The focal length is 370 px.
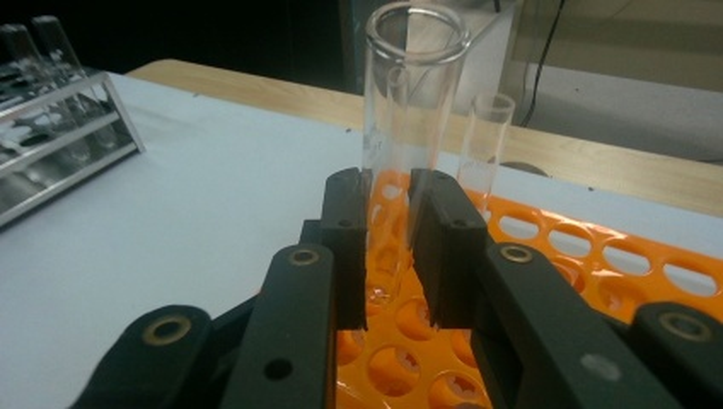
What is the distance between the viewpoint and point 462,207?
0.276 feet

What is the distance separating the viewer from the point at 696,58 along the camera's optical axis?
1.073m

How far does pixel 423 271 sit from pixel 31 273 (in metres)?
0.267

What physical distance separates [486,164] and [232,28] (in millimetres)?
1134

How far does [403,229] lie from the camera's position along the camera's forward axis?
0.088m

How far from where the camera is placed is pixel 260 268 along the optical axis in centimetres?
22.8

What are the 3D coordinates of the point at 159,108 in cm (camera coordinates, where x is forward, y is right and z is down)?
(39.7, -21.7, -10.4)

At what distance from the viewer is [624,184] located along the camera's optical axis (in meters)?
0.297

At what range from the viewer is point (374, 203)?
84mm

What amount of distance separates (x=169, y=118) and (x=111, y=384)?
38.5 centimetres

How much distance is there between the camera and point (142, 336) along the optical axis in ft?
0.187

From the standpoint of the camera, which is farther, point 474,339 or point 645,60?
point 645,60

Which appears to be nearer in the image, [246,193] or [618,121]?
[246,193]

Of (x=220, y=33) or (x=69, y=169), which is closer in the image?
(x=69, y=169)

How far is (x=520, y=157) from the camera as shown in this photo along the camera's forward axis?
33.2 centimetres

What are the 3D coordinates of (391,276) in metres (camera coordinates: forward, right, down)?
(0.098, 0.008, 0.019)

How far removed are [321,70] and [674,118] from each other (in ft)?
4.985

